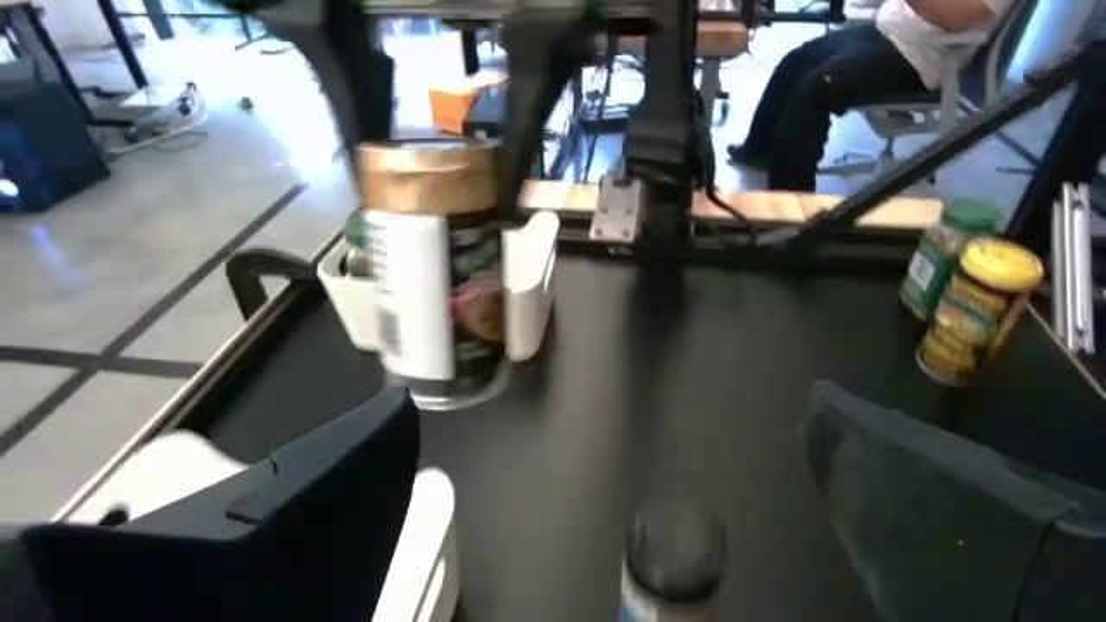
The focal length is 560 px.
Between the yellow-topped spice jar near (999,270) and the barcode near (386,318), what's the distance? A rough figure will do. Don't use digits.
Forty-three centimetres.
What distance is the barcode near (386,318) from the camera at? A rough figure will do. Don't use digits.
Twenty-four centimetres.
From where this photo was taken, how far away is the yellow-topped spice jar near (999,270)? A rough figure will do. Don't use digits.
Forty centimetres.
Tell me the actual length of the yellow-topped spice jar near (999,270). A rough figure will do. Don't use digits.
Twelve centimetres.
